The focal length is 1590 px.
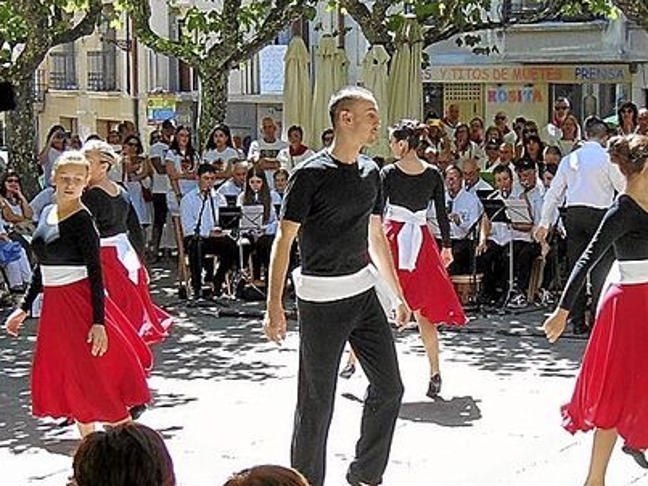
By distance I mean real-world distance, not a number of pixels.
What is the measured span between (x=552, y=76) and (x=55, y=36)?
1360cm

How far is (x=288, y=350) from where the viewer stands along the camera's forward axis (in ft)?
41.9

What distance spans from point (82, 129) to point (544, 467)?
1506 inches

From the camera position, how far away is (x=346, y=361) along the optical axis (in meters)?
11.4

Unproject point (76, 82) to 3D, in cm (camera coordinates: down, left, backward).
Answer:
(-461, 714, -4586)

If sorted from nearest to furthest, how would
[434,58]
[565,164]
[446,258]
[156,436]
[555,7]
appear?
[156,436], [446,258], [565,164], [555,7], [434,58]

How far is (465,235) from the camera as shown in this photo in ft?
50.3

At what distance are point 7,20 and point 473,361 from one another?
1241 centimetres

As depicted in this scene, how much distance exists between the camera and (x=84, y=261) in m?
8.15

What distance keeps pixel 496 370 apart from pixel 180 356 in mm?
2622

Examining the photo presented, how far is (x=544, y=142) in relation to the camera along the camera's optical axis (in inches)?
794

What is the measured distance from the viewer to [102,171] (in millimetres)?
9307

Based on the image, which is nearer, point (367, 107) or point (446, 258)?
point (367, 107)

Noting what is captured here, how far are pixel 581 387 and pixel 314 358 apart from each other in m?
1.36

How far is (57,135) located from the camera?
67.8 ft

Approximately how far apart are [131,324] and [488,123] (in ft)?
82.8

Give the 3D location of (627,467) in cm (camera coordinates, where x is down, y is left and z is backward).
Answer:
(118, -160, -834)

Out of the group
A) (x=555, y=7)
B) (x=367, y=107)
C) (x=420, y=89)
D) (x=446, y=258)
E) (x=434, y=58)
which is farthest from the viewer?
(x=434, y=58)

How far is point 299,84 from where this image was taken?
20748mm

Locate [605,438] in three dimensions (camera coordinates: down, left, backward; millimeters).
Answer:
(921, -1326, -7490)

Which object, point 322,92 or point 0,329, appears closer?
point 0,329

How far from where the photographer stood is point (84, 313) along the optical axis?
26.8ft

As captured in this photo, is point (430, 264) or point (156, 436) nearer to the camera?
point (156, 436)
